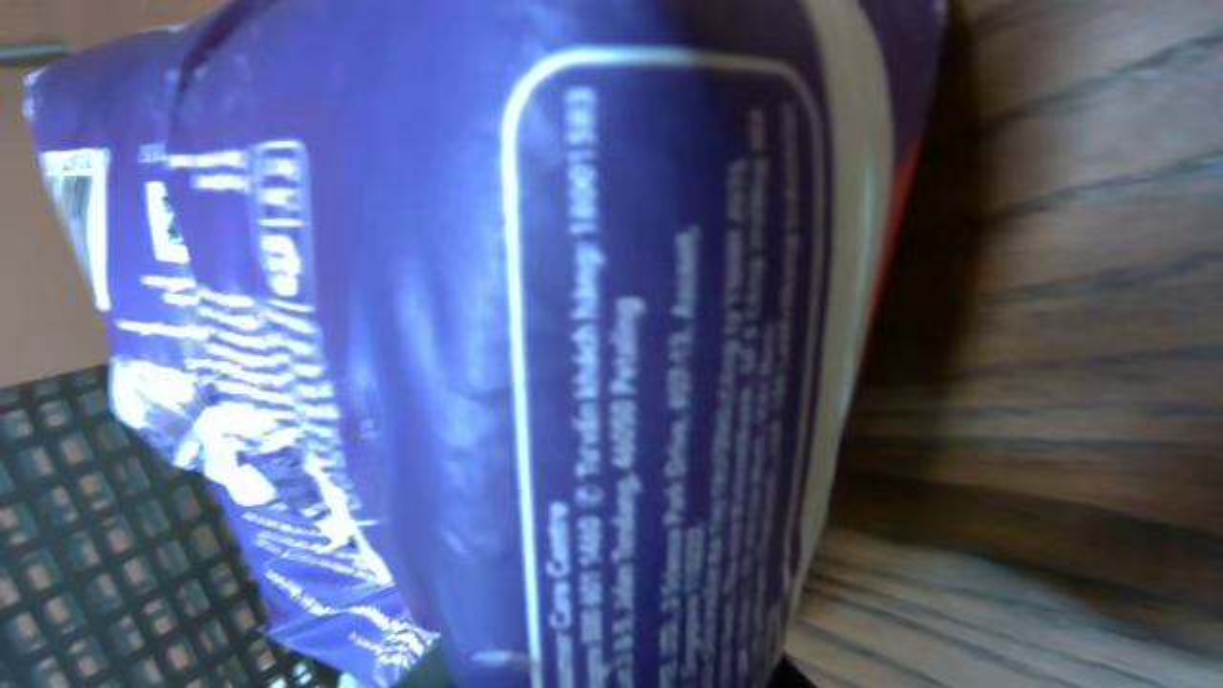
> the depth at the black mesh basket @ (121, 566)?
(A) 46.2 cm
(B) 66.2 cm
(A)
